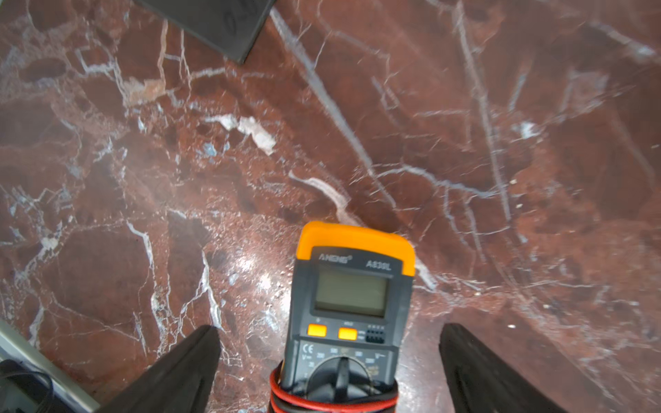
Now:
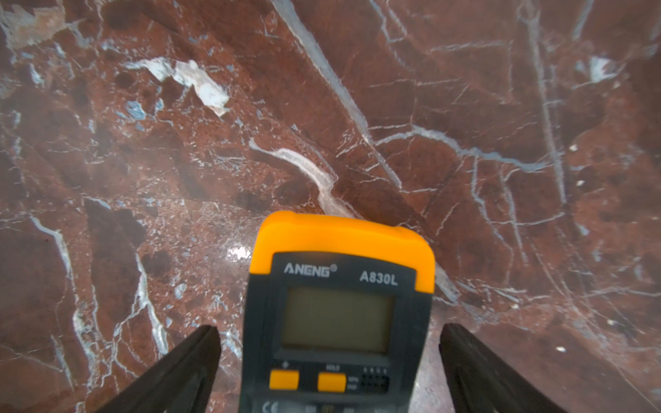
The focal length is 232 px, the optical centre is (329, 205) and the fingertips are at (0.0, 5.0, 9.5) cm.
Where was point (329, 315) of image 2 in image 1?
[346, 289]
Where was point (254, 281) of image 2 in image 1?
[300, 264]
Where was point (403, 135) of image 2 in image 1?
[396, 170]
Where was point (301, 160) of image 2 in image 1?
[324, 186]
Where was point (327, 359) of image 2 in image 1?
[344, 318]
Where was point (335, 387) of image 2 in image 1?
[350, 337]
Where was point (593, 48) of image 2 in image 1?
[523, 116]
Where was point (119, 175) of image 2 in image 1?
[194, 194]
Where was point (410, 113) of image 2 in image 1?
[401, 156]
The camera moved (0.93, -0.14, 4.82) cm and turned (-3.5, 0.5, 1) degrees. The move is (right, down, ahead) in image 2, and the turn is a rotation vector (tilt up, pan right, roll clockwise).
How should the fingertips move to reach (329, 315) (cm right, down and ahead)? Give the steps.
Match in image 1: (346, 289)
Lens distortion: small
With the camera's turn undone = (346, 289) rotated by (3.5, -0.5, -1) degrees = (345, 273)
Shift in y = 273 - 315 = -42 px
Pixels from centre = 273 - 205 = 68 px
Depth = (focal length * move down - pixels from centre * move ahead) / shift = (232 * (-0.14) - 68 * 4.82) / (-42) = (-32.48 - 327.76) / (-42) = -360.24 / (-42) = 8.6 cm
Right of the camera ~ 0.0 cm
Down from the camera ~ 3.8 cm
From the fingertips = (right, down, depth) - fingertips = (0.0, 3.8, 8.6) - (0.0, 5.0, 9.5) = (0.0, -1.2, -0.9) cm
Between the fingers? maybe
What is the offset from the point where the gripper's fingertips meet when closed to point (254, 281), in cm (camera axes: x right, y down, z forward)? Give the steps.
Match in image 1: (300, 264)
Lens distortion: small
With the camera's turn undone = (300, 264) rotated by (3.5, -0.5, -1) degrees = (299, 250)
Shift in x = 299 - 254 = 45 px
Pixels from centre = 299 - 329 = -30 px
Depth = (focal length * move right - pixels from centre * move ahead) / shift = (232 * 0.93 - (-30) * 4.82) / 45 = (215.76 - (-144.6)) / 45 = 360.36 / 45 = 8.0 cm
Right of the camera = (x - centre x) * depth / focal length = (254 - 329) * 8.0 / 232 = -2.6 cm
Down from the camera = (y - centre y) * depth / focal length = (281 - 205) * 8.0 / 232 = 2.6 cm
From the fingertips = (right, down, depth) - fingertips = (-2.6, 2.6, 8.0) - (0.0, 5.0, 9.5) = (-2.6, -2.4, -1.5) cm
Between the fingers? no
